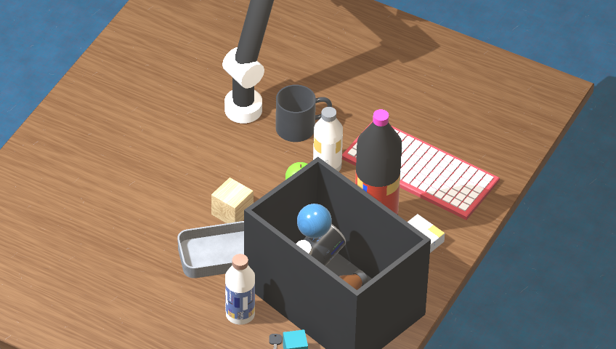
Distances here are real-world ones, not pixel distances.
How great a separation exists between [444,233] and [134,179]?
2.114ft

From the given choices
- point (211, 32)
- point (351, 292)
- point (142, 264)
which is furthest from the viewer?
point (211, 32)

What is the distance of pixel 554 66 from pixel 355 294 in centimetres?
177.6

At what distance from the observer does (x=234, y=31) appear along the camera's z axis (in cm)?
569.1

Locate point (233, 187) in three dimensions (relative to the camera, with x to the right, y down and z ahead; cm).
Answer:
(-14.9, 2.5, 529.9)

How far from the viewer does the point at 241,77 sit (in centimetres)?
539.9

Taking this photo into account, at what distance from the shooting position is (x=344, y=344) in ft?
16.506

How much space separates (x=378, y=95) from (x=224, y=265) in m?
0.589

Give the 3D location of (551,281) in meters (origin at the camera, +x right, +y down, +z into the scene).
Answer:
(0.556, 0.245, 6.050)

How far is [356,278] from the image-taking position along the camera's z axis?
202.97 inches

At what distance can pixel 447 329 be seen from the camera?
5.950 metres

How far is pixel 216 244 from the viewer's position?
527.0 cm

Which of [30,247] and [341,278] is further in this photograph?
[30,247]

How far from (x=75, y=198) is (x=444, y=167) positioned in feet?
2.469

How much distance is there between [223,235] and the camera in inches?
208.10

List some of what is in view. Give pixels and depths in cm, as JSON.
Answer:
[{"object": "mug", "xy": [297, 113], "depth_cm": 540.7}, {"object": "key", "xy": [275, 339], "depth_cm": 510.5}]

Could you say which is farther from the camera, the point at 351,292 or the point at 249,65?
the point at 249,65

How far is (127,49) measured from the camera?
5649 mm
